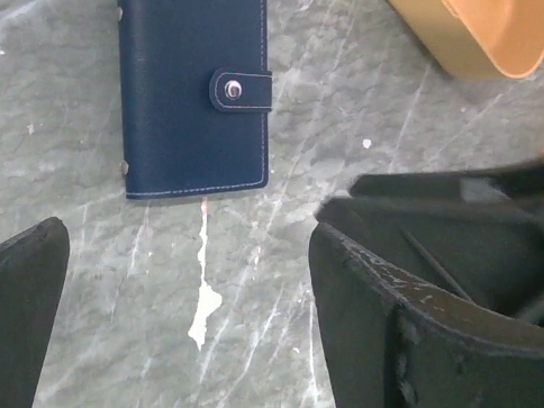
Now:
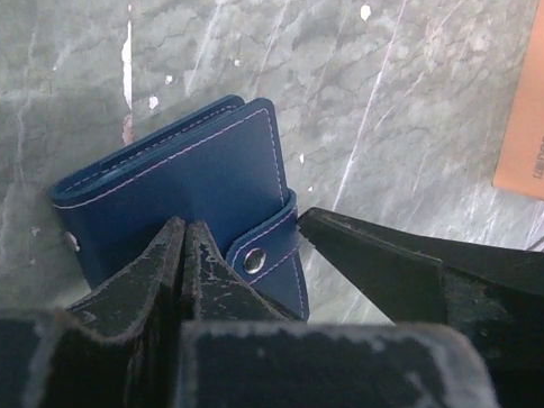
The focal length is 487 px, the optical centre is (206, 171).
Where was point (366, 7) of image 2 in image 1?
[368, 140]
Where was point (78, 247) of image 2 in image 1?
moved
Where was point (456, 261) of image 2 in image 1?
moved
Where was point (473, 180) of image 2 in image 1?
hidden
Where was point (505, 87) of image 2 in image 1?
hidden
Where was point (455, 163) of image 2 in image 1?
hidden
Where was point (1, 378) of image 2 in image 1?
on the gripper
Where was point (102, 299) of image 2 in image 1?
on the gripper
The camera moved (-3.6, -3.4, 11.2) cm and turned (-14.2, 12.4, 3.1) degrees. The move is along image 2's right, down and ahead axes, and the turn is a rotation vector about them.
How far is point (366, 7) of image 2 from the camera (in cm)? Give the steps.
In image 1: (368, 140)
Lens distortion: small
With the camera's turn undone = (368, 140) rotated by (14.2, -12.4, -3.1) degrees = (257, 12)
Disparity in x = 257 - 366 = -109 px
Pixels from centre = 257 - 206 = 51 px
Depth = (focal length × move right - pixels from centre × move ahead) / disparity = (487 × (-3.6) - 51 × 11.2) / (-109) = (-1753.2 - 571.2) / (-109) = -2324.4 / (-109) = 21.3 cm
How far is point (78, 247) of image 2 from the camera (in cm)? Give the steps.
In image 1: it moved, so can't triangulate
Depth by eye ≈ 13.7 cm
